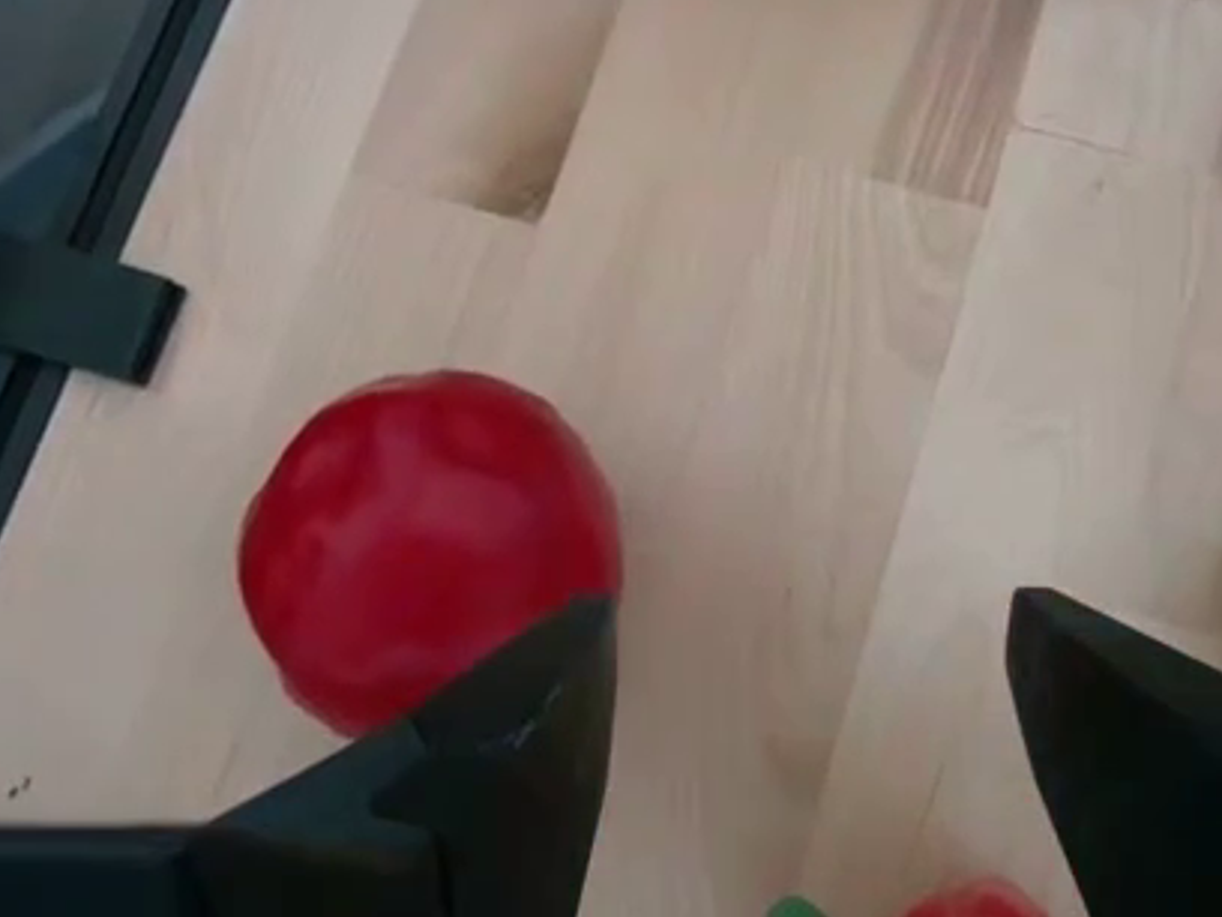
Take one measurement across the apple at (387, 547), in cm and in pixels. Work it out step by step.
Real span ≈ 6.1 cm
Edges: (252, 624), (581, 439)
Span in pixels = √((581 − 252)² + (624 − 439)²) = 377 px
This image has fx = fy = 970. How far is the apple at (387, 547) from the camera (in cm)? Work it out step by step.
Distance from the camera = focal length × real span ÷ span in pixels = 970 × 6.1 ÷ 377 = 15.7 cm
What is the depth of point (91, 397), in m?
0.212
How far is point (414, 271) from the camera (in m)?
0.214
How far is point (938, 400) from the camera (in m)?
0.204
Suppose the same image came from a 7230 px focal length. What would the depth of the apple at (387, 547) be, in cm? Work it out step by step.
Distance from the camera = focal length × real span ÷ span in pixels = 7230 × 6.1 ÷ 377 = 117.0 cm
